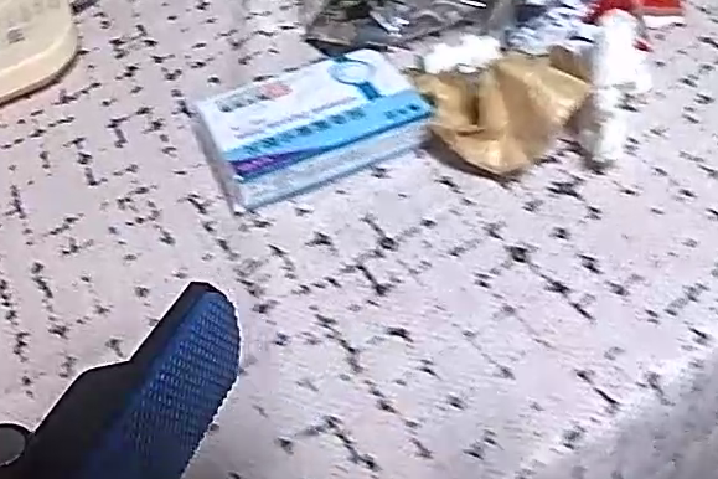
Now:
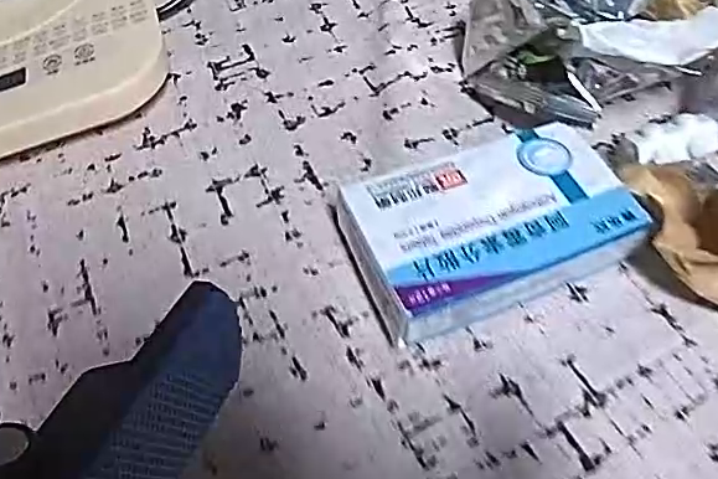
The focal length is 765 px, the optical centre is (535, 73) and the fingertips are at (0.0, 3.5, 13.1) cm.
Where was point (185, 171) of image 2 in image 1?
[91, 116]
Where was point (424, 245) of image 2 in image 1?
[254, 133]
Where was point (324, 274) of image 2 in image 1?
[190, 174]
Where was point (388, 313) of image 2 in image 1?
[232, 191]
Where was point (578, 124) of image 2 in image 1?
[380, 48]
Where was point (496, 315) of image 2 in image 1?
[313, 188]
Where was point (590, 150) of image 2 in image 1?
[389, 66]
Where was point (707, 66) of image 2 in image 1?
out of view
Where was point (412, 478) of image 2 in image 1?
[243, 303]
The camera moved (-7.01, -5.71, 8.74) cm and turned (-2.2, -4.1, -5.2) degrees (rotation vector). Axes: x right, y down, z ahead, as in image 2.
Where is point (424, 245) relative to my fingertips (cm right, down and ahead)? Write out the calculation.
Match in image 1: (254, 133)
Lens distortion: small
With the camera's turn undone = (254, 133) rotated by (2.2, 4.1, 5.2) degrees = (312, 80)
Shift in y = 80 - 245 = -165 px
Pixels from centre = 80 - 73 = 7 px
Depth = (focal length * move down - pixels from centre * move ahead) / shift = (765 * (-5.71) - 7 * 8.74) / (-165) = (-4368.15 - 61.18) / (-165) = -4429.33 / (-165) = 26.8 cm
Right of the camera ~ -4.0 cm
Down from the camera ~ 6.2 cm
From the fingertips = (right, down, depth) - fingertips = (-4.0, 6.2, 26.8) - (0.0, 3.5, 13.1) = (-4.0, 2.7, 13.7) cm
Would closing now pinch that exact spot? no
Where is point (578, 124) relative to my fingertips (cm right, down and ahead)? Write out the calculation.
Match in image 1: (380, 48)
Lens distortion: small
With the camera's turn undone = (380, 48) rotated by (2.2, 4.1, 5.2) degrees = (440, 8)
Shift in x = 440 - 578 = -138 px
Pixels from centre = 440 - 535 = -95 px
Depth = (focal length * move right - pixels from centre * move ahead) / shift = (765 * (-7.01) - (-95) * 8.74) / (-138) = (-5362.65 - (-830.3)) / (-138) = -4532.35 / (-138) = 32.8 cm
Right of the camera = (x - centre x) * depth / focal length = (578 - 535) * 32.8 / 765 = 1.8 cm
Down from the camera = (y - centre y) * depth / focal length = (124 - 73) * 32.8 / 765 = 2.2 cm
From the fingertips = (right, down, depth) - fingertips = (1.8, 2.2, 32.8) - (0.0, 3.5, 13.1) = (1.8, -1.3, 19.7) cm
Would closing now pinch that exact spot? no
